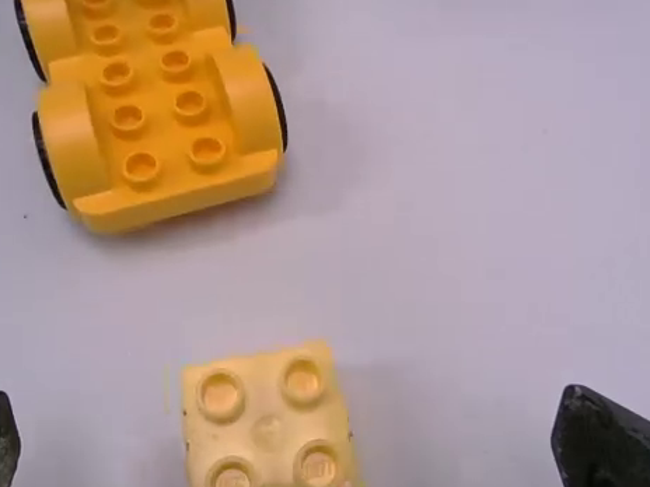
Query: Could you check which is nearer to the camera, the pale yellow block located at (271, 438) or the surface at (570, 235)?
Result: The pale yellow block located at (271, 438)
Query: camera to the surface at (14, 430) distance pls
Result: 93 mm
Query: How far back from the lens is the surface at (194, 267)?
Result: 144 mm
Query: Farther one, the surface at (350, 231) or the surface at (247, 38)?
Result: The surface at (247, 38)
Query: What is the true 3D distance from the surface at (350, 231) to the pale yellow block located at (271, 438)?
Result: 67 mm
